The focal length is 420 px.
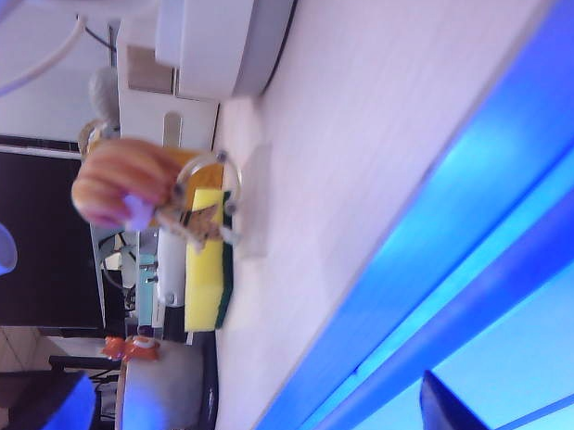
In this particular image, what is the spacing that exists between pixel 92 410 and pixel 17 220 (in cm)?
73.2

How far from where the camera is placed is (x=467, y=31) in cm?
7.5

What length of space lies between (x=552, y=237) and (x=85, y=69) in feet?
2.674

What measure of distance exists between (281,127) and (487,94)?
143 mm

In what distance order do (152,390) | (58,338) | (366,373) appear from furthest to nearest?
(58,338) → (152,390) → (366,373)

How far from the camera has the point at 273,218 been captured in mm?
210

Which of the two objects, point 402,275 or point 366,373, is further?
point 366,373

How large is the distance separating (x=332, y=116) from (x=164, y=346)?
0.378 m

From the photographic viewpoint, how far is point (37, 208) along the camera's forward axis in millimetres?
686

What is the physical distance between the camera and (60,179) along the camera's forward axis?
2.122 feet

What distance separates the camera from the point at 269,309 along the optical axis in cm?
20.2

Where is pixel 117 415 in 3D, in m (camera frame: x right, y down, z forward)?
(-0.161, 0.190, 0.405)

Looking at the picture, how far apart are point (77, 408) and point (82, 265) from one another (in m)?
0.811

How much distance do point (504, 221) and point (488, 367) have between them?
0.102m

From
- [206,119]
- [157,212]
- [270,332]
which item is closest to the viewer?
[270,332]

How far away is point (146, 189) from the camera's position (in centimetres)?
21.4

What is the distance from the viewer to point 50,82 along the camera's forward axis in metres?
0.756

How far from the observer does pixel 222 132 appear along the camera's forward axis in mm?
492

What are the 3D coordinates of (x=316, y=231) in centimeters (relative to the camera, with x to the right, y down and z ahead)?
(1.0, 0.6, 14.5)

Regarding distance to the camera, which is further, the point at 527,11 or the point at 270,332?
the point at 270,332

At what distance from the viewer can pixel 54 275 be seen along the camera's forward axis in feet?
2.711

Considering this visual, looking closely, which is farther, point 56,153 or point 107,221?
point 56,153

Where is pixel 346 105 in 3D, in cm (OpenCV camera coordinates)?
(1.8, -3.3, 12.8)
